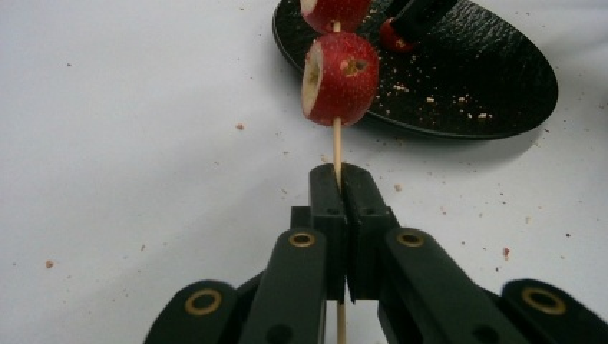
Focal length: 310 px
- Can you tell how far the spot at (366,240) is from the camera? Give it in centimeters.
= 7.6
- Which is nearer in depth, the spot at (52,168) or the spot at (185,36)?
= spot at (52,168)
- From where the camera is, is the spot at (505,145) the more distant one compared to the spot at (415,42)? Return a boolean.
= False
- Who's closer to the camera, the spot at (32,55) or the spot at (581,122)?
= spot at (32,55)
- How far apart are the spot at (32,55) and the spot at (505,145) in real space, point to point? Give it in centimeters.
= 31.3
